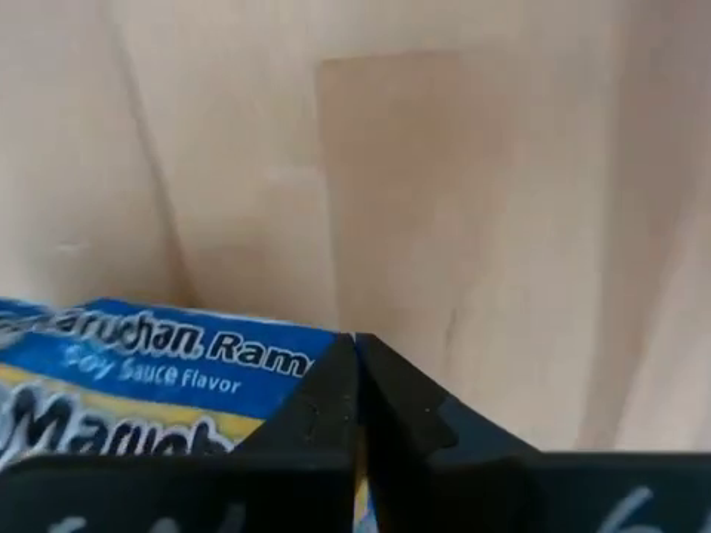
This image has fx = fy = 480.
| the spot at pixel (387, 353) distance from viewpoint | 9.5 centimetres |
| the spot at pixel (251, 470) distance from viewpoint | 3.4 centimetres |
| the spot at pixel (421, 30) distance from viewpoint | 11.0 centimetres |
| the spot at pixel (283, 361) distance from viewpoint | 11.6 centimetres |
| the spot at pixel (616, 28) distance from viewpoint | 10.8 centimetres |
